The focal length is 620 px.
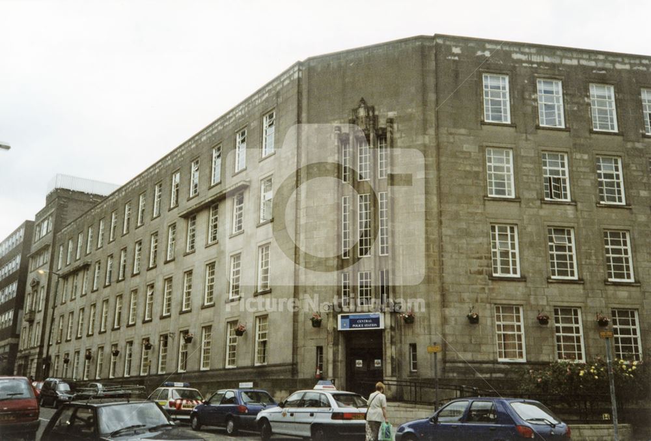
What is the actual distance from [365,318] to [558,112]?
44.9 ft

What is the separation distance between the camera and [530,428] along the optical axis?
13609mm

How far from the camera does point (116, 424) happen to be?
10555 millimetres

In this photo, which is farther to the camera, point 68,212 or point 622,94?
point 68,212

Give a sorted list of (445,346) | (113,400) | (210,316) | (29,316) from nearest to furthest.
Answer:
(113,400) < (445,346) < (210,316) < (29,316)

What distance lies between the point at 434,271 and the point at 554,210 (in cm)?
646

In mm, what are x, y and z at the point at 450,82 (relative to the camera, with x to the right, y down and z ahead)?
(5853, -6480, 29188)

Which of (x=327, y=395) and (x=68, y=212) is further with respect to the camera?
(x=68, y=212)

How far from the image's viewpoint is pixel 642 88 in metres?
30.8

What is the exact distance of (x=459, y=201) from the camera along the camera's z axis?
2786 centimetres

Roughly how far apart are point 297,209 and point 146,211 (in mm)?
19378

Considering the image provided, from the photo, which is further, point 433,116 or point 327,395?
point 433,116

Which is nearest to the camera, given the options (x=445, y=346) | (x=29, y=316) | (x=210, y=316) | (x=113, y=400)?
(x=113, y=400)

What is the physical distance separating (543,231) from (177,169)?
25.2 meters

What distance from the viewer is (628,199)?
95.2ft

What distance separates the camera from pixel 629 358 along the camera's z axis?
84.9ft

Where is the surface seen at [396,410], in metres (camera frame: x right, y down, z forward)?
(2.65, 7.05, 23.14)

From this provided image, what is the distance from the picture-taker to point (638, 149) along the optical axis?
29750mm

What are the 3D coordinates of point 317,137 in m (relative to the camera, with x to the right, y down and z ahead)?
(-0.40, -4.09, 30.75)

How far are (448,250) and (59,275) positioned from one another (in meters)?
42.9

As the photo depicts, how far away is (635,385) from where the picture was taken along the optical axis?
23453 millimetres

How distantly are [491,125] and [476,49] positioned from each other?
12.6 feet

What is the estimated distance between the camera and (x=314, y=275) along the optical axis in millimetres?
28781
